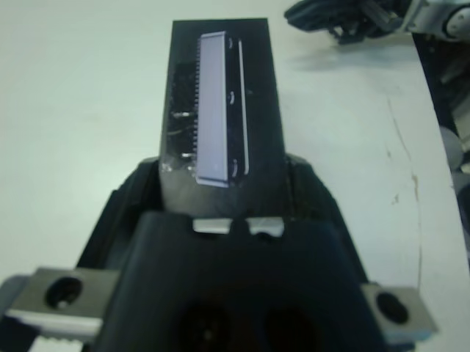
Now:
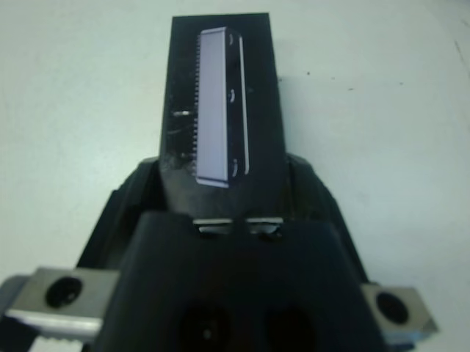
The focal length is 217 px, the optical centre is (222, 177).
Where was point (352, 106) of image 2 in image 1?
[313, 131]
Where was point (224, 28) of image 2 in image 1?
moved
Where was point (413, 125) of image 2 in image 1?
[349, 146]
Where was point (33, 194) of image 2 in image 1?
[102, 156]
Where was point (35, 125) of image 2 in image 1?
[110, 115]
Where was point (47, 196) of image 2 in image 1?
[112, 158]
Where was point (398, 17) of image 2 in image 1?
[350, 82]
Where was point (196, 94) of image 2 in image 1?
moved
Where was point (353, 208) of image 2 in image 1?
hidden
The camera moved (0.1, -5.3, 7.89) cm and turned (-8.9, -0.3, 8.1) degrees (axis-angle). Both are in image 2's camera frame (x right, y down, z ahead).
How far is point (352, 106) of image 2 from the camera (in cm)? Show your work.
Match in image 1: (313, 131)
Lens distortion: small
With the camera's turn undone = (313, 131) rotated by (8.9, 0.3, -8.1) degrees = (309, 81)
Parallax in x = 309 - 352 = -43 px
Pixels from centre = 309 - 222 = 87 px
Depth = (focal length * move right - pixels from centre * move ahead) / parallax = (217 * 0.1 - 87 * 7.89) / (-43) = (21.7 - 686.43) / (-43) = -664.73 / (-43) = 15.5 cm
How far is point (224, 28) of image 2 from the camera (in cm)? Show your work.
Match in image 1: it moved, so can't triangulate
Depth ≈ 11.5 cm
